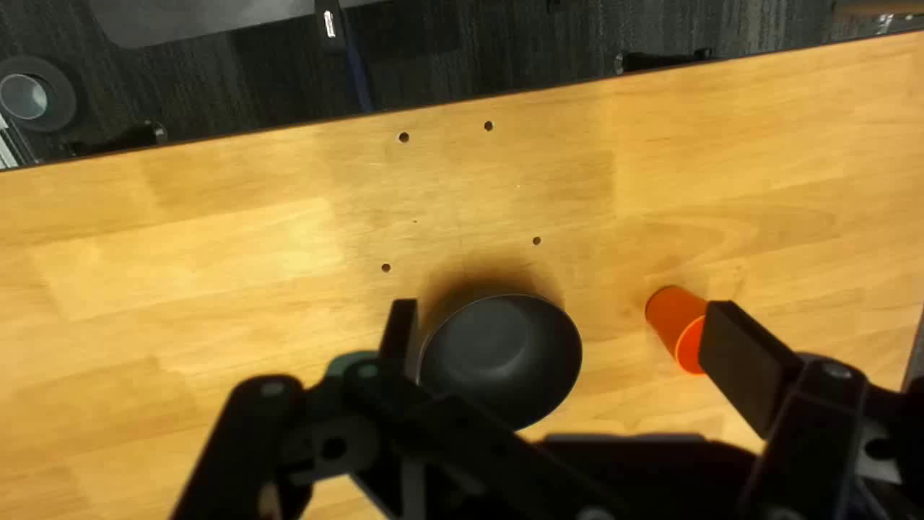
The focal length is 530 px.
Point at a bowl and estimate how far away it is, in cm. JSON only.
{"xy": [505, 346], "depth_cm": 60.1}
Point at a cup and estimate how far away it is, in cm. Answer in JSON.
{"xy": [673, 318], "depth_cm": 58.0}
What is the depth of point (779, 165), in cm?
57.1
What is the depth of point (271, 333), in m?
0.554
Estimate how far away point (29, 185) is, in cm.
46.0
